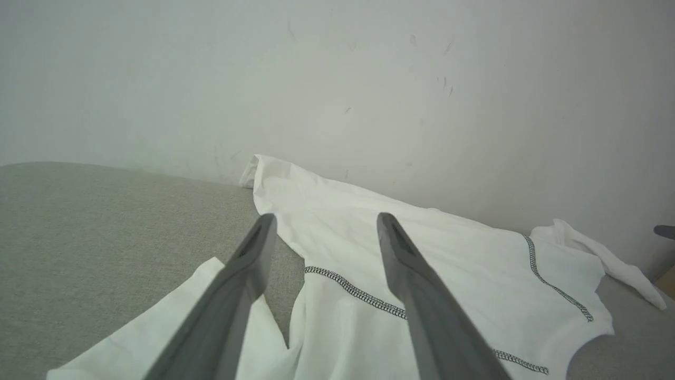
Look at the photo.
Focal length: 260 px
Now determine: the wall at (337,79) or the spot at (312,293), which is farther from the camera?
The wall at (337,79)
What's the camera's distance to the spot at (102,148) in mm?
475 mm
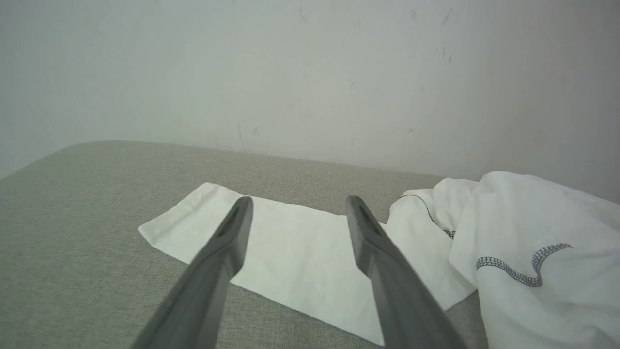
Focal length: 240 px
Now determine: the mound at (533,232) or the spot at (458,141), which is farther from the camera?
The spot at (458,141)
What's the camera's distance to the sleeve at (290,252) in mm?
223 mm
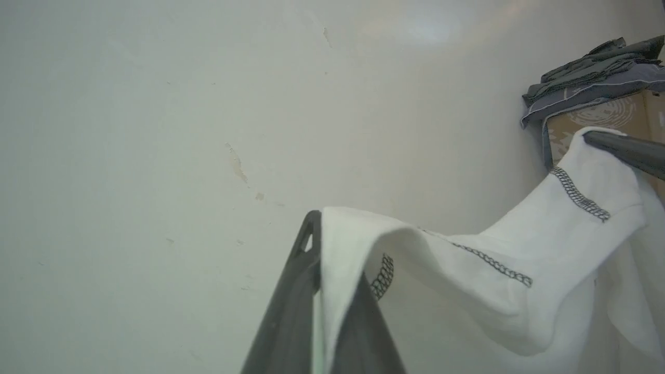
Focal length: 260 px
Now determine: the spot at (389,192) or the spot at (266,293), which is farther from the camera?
The spot at (389,192)
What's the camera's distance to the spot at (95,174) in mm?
425 mm
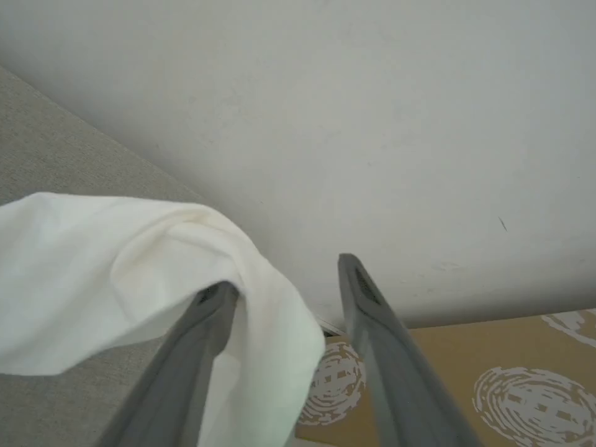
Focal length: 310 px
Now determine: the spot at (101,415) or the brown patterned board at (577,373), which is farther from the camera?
The brown patterned board at (577,373)
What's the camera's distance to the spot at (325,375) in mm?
732 mm
